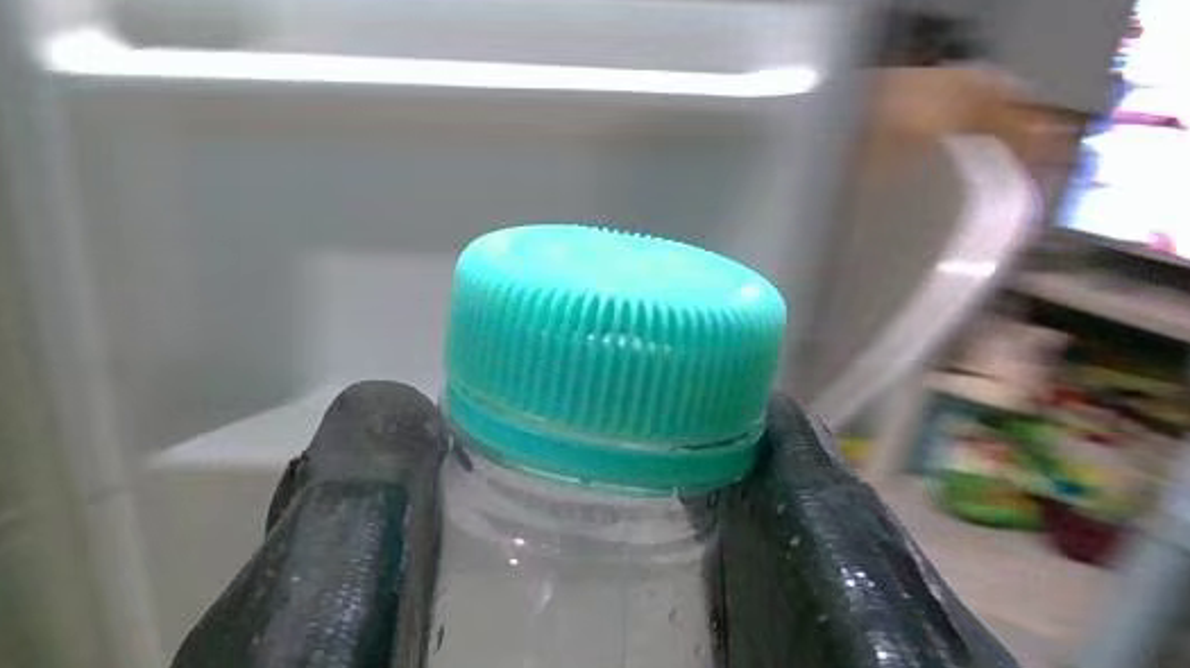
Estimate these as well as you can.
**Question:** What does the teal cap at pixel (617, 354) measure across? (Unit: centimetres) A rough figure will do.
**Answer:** 3 centimetres, roughly.

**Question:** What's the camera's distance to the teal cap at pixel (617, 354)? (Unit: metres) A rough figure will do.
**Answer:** Depth: 0.07 metres.

